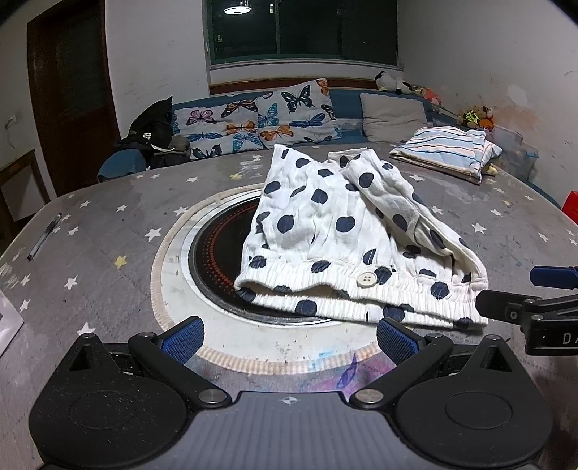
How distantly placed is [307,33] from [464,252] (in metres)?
2.958

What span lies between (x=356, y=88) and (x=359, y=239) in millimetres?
2312

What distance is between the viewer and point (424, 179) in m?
0.446

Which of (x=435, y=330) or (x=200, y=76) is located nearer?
(x=435, y=330)

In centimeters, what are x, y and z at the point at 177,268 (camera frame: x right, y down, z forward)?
(-12.4, 1.6, 27.4)

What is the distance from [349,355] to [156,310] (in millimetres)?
178

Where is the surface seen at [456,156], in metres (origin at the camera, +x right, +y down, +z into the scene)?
(0.336, -0.197, 0.446)

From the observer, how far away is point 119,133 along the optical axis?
1720mm

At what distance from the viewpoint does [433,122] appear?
1913 millimetres

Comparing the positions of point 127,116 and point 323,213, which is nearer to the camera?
point 323,213

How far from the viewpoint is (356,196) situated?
283 mm

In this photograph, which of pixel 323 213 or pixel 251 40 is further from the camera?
pixel 251 40

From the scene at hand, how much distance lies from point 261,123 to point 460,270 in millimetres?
1808

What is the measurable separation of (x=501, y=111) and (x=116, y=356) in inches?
92.56

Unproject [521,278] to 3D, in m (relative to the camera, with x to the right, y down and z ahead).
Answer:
(0.278, 0.031, 0.234)

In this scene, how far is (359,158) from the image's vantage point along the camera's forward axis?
12.43 inches

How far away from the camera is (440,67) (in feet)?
5.875

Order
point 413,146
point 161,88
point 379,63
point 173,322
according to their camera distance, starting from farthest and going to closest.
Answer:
point 379,63, point 161,88, point 413,146, point 173,322

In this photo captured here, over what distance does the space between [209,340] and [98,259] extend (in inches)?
8.85

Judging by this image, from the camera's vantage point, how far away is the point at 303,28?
2.049 m

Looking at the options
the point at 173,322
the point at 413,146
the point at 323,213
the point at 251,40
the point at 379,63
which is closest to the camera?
the point at 173,322

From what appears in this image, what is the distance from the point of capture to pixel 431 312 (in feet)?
0.623

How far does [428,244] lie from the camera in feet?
0.750
